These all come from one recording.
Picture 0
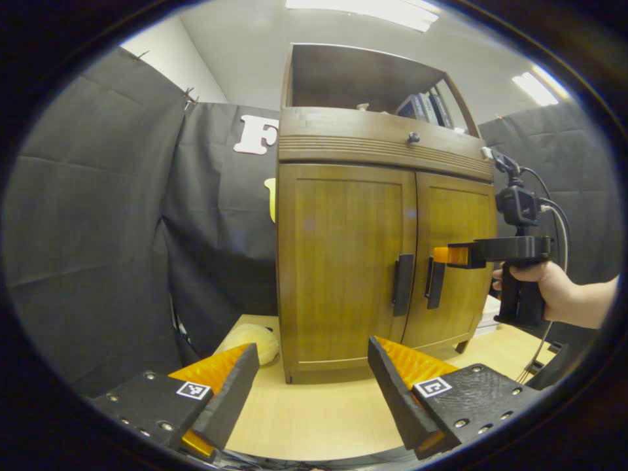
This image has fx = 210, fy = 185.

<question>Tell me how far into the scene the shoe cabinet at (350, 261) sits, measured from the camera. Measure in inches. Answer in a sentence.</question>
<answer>Along the camera's viewing axis, the shoe cabinet at (350, 261) is 11.8 inches out.</answer>
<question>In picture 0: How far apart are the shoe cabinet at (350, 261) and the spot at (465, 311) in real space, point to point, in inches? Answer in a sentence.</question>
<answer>The 3D distance between the shoe cabinet at (350, 261) and the spot at (465, 311) comes to 11.6 inches.</answer>
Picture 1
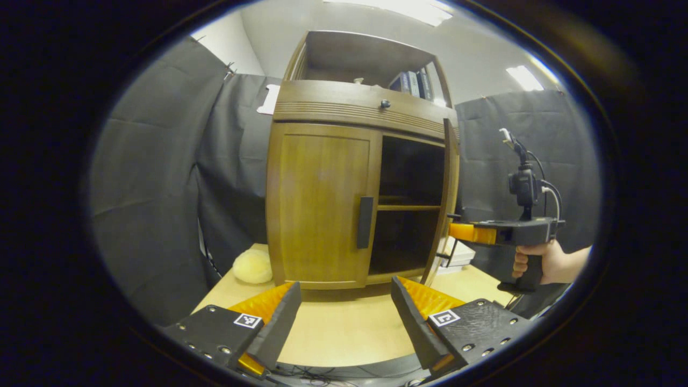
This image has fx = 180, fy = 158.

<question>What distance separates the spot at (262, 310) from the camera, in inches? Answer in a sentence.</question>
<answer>In camera coordinates, the spot at (262, 310) has a depth of 2.9 inches.</answer>
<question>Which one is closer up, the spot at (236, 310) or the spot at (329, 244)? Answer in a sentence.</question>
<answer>The nearer to the camera, of the spot at (236, 310) and the spot at (329, 244), is the spot at (236, 310).</answer>
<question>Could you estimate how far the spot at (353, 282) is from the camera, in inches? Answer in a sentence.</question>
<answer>The spot at (353, 282) lies at roughly 14.7 inches from the camera.</answer>
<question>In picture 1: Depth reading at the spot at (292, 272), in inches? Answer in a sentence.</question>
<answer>The distance from the camera to the spot at (292, 272) comes out to 13.7 inches.</answer>
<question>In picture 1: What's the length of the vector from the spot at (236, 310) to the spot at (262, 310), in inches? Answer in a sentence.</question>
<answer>The actual distance between the spot at (236, 310) and the spot at (262, 310) is close to 0.7 inches.</answer>
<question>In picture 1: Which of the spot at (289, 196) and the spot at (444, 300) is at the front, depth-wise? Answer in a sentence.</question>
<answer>Comparing how far the spot at (289, 196) and the spot at (444, 300) are from the camera, the nearer is the spot at (444, 300).</answer>
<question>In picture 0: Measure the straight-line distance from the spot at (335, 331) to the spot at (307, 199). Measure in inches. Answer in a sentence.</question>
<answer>Measured point to point, the spot at (335, 331) and the spot at (307, 199) are 9.5 inches apart.</answer>
